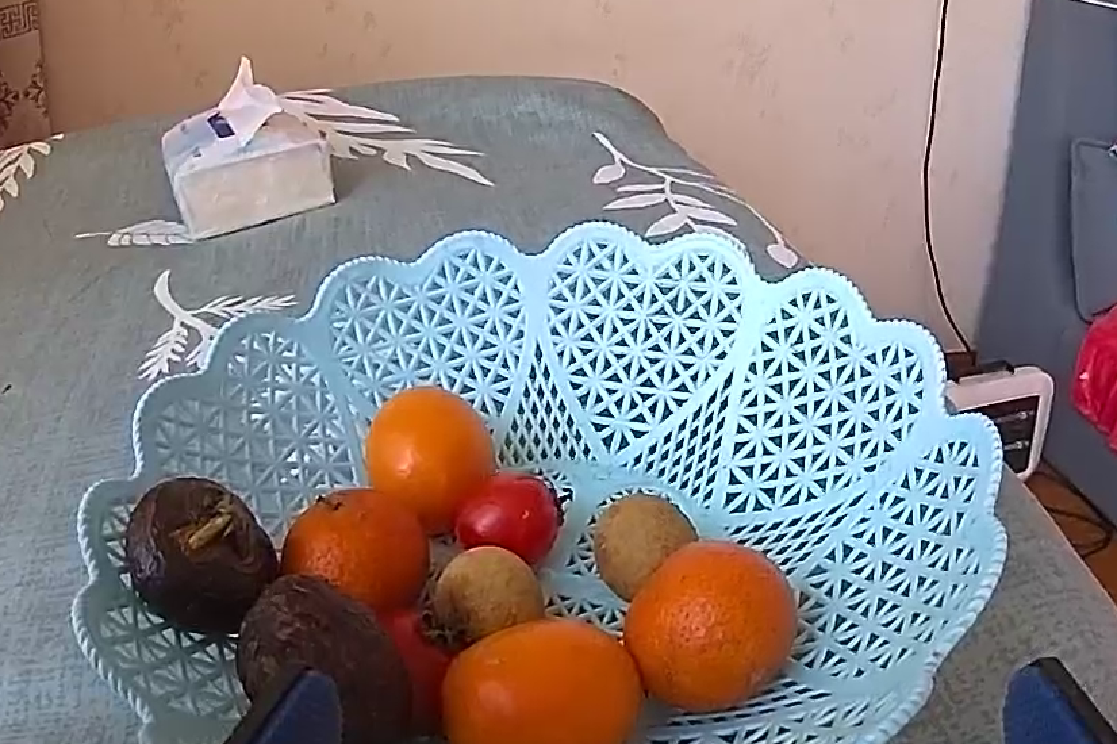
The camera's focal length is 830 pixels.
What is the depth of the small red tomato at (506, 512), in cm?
22.0
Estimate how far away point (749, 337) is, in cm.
25.5
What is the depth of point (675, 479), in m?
0.252
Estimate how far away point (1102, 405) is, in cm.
129.6
